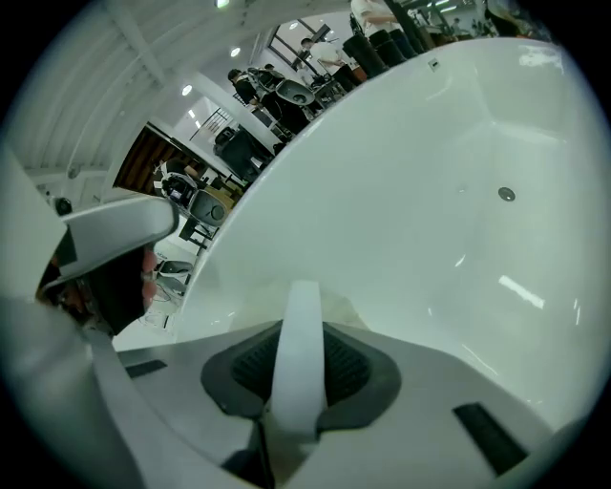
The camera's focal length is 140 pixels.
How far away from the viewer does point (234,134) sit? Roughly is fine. Point (234,134) lies at roughly 132 centimeters from the camera.
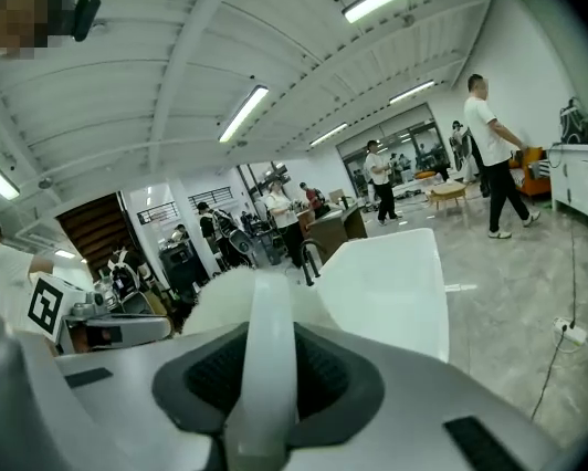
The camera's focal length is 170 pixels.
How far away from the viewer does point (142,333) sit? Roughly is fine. Point (142,333) lies at roughly 13 centimeters from the camera.
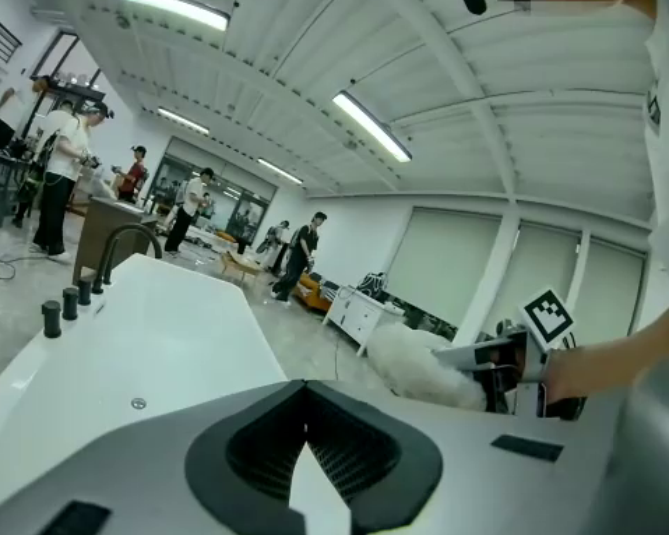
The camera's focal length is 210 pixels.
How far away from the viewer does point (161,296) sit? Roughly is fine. Point (161,296) lies at roughly 74 centimeters from the camera.
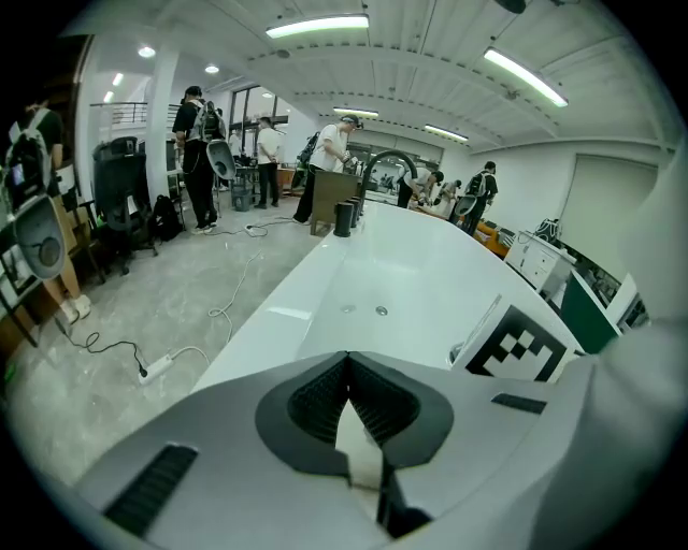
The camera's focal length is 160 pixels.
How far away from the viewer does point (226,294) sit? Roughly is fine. Point (226,294) lies at roughly 90 centimeters from the camera.
